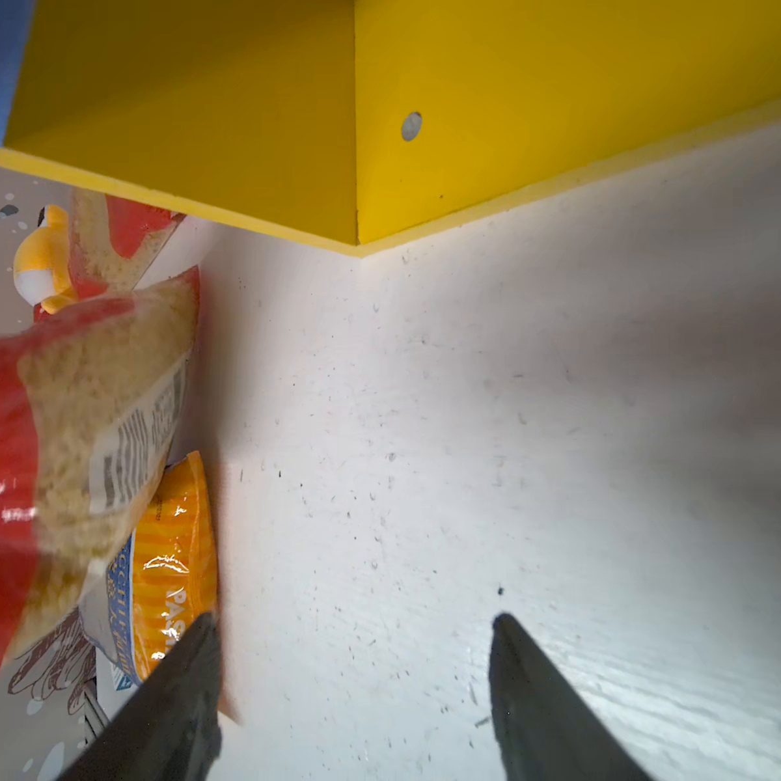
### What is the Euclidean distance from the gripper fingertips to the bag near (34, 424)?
Around 7.3 inches

